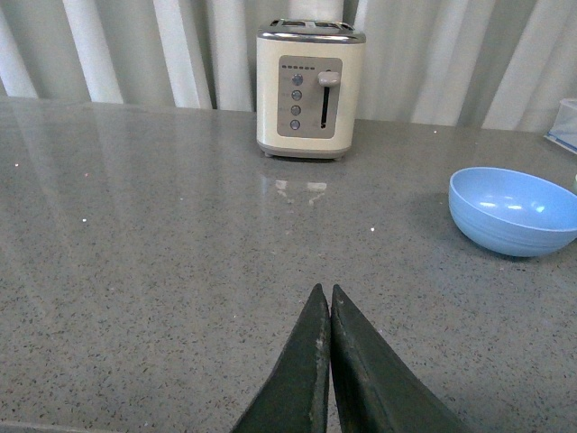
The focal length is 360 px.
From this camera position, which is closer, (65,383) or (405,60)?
(65,383)

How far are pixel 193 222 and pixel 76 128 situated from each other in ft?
1.444

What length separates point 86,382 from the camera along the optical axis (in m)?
0.237

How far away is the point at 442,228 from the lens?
16.46 inches

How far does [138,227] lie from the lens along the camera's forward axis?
39.8 centimetres

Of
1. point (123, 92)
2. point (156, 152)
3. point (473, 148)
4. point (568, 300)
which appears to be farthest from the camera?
point (123, 92)

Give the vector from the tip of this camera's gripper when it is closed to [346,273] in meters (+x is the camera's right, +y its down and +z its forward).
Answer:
(0.047, 0.028, 0.241)

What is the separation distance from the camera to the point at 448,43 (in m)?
0.671

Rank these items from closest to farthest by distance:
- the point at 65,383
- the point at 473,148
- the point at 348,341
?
the point at 348,341 → the point at 65,383 → the point at 473,148

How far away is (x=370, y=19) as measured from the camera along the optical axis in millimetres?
674

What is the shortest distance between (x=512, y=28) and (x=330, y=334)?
0.816 meters

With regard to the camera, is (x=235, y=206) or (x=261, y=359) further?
(x=235, y=206)

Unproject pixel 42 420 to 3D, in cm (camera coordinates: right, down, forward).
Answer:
(-14.8, 12.0, 21.6)

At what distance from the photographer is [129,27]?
29.33 inches

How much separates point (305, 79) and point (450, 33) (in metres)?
0.364

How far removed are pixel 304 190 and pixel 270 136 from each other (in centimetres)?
11.1

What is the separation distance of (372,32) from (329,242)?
0.505 m

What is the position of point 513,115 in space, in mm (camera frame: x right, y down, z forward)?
(474, -223, 750)

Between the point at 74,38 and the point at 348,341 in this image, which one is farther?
the point at 74,38

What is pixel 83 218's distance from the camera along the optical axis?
1.346 feet

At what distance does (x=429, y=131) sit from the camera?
29.30 inches

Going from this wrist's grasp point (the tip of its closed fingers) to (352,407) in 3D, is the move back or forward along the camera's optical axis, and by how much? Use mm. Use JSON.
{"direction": "back", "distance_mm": 27}

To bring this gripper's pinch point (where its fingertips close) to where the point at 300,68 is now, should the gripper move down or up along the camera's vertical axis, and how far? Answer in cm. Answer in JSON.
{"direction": "up", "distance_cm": 22.6}

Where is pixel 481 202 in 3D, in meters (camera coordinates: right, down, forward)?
(0.234, -0.023, 0.432)

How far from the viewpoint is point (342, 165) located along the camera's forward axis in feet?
1.871

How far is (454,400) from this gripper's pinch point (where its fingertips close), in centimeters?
19.4

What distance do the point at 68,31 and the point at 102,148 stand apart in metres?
0.353
